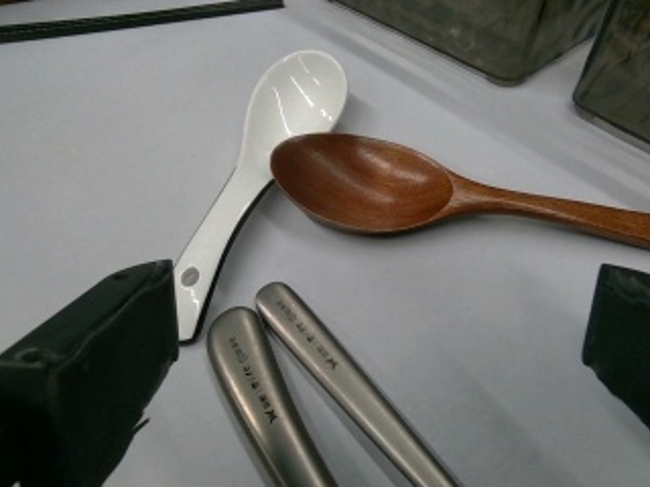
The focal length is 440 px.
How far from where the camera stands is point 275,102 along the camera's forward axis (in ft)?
0.61

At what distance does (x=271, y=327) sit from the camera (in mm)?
136

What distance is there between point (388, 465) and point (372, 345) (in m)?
0.03

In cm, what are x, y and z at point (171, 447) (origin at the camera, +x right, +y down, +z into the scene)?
(-4.2, 5.5, 12.0)

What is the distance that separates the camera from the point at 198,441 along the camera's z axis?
120 mm

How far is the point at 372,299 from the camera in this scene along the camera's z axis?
0.463ft

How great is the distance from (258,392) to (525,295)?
0.09m

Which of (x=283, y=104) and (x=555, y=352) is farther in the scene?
(x=283, y=104)

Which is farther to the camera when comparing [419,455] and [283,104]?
[283,104]

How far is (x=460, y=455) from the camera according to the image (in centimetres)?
11.1

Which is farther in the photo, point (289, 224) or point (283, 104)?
point (283, 104)

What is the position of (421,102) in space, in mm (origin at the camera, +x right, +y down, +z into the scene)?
(44, -65, 201)

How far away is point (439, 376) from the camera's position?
124 mm

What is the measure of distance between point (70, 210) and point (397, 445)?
15.6 centimetres

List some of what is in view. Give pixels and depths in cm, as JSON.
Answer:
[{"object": "brown wooden spoon", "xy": [382, 187], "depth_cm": 15.6}, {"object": "white ceramic spoon", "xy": [254, 173], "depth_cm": 16.4}]

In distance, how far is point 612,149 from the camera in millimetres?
171

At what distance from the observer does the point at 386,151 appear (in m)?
0.16

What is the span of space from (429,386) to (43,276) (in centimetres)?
14.0
